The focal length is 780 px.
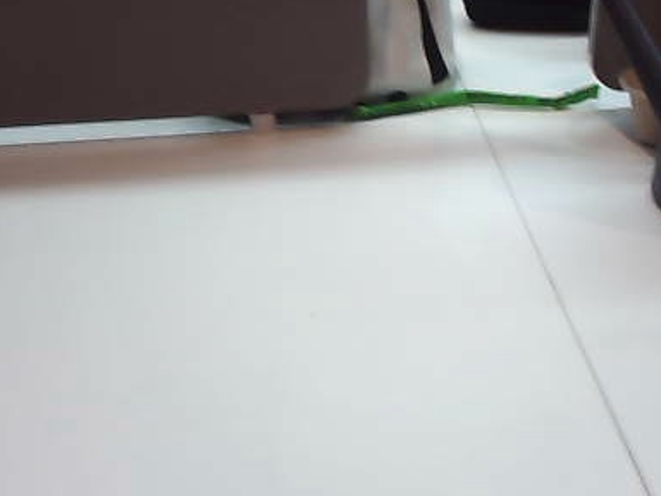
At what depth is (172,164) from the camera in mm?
672

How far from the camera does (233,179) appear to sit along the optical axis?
0.633 meters

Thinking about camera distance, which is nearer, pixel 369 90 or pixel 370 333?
pixel 370 333

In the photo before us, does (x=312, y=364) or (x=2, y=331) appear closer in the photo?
(x=312, y=364)

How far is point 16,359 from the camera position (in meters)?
0.441

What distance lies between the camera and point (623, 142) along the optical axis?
2.107 ft

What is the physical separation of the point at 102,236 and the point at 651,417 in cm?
38.1

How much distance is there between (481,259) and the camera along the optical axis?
1.613 ft

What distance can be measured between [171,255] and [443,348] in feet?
0.681

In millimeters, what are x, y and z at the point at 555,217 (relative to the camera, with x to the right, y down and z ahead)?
(156, -21, 533)

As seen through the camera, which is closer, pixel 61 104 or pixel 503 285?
pixel 503 285

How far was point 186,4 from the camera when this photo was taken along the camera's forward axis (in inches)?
25.91

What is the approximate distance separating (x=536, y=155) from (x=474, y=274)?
7.69 inches

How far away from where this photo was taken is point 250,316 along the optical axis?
0.458 metres

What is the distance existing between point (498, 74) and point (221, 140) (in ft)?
1.039

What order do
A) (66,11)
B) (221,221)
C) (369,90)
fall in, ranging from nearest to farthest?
1. (221,221)
2. (66,11)
3. (369,90)

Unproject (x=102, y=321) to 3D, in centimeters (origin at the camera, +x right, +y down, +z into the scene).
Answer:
(-13.2, 4.2, 46.8)

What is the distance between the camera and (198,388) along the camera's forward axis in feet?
1.325

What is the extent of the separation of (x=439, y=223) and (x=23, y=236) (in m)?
0.294

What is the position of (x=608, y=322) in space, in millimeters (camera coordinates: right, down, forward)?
(153, 41, 422)

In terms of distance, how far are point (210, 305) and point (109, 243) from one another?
0.120 m

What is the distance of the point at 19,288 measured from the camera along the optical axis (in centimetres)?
50.9

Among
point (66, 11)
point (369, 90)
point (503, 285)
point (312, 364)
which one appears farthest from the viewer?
point (369, 90)
